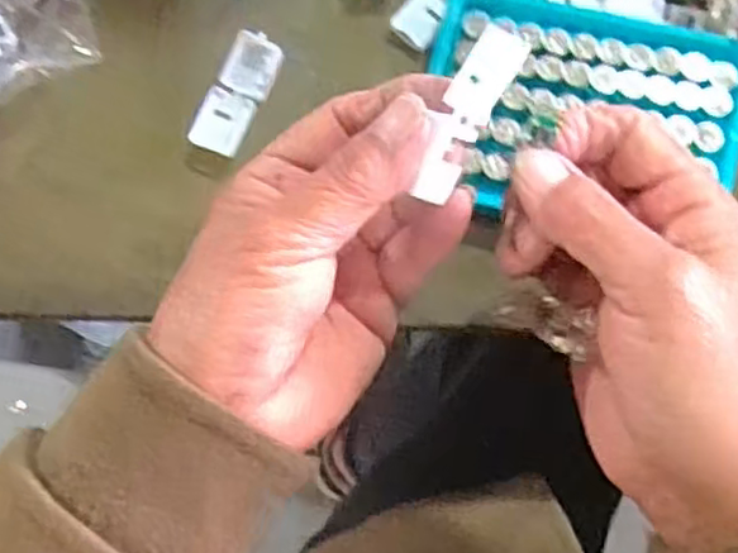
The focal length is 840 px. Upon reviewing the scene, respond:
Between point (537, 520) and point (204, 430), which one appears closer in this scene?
point (204, 430)

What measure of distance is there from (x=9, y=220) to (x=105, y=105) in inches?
2.55

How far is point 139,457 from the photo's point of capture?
0.238 m

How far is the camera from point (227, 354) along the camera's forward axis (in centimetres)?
23.9

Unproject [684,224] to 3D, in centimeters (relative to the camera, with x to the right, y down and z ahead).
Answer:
(9.5, -1.6, 25.0)

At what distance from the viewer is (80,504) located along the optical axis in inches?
9.35

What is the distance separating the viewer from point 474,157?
28.8cm

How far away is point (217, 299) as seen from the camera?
0.239 m

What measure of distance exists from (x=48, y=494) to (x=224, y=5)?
9.30 inches

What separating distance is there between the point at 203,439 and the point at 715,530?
0.149 meters

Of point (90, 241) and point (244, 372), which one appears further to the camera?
point (90, 241)

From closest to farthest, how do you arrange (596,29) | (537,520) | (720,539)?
1. (720,539)
2. (596,29)
3. (537,520)

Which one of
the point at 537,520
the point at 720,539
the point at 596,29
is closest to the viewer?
the point at 720,539

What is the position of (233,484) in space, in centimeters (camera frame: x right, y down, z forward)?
(-3.9, 6.1, 24.7)

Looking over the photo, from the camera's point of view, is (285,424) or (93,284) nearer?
(285,424)

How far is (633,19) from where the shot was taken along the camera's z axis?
358 mm

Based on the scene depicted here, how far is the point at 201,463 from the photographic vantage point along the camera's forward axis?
0.785 ft

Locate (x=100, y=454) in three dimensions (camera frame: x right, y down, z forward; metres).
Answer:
(-0.075, 0.050, 0.239)

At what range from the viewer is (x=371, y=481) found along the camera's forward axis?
0.521 meters

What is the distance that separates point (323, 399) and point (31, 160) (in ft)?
0.648

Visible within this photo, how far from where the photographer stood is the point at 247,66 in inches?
14.68

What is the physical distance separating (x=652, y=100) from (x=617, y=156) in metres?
0.090

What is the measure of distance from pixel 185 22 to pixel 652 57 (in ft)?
0.670
